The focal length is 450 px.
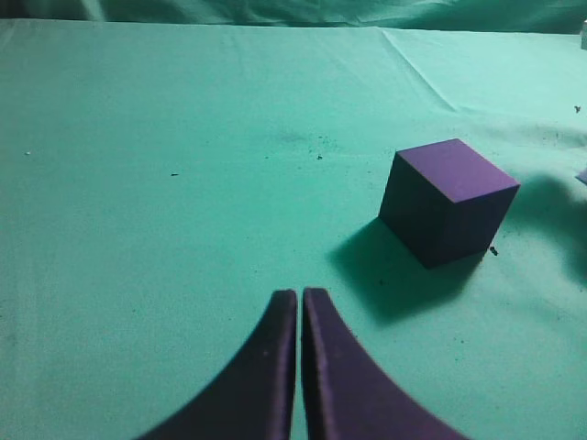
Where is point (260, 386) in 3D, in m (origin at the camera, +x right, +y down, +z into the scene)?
(-0.005, 0.029, 0.074)

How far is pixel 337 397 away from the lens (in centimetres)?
7.1

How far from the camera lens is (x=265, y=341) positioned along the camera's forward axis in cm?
8.9

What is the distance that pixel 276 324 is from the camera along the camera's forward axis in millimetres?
96

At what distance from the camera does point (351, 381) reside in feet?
0.249

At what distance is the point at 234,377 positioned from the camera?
0.252 ft

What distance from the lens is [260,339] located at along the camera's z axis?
0.090m

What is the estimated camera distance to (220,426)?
0.202 ft

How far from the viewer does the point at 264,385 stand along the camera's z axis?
0.074 metres

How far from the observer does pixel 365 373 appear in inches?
3.11
